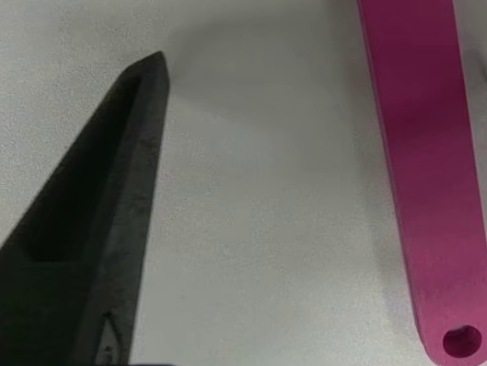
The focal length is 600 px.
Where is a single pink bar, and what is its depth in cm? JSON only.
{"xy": [413, 74], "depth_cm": 11.9}
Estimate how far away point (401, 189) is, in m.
0.12
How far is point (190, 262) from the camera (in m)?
0.14
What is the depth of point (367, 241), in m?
0.14
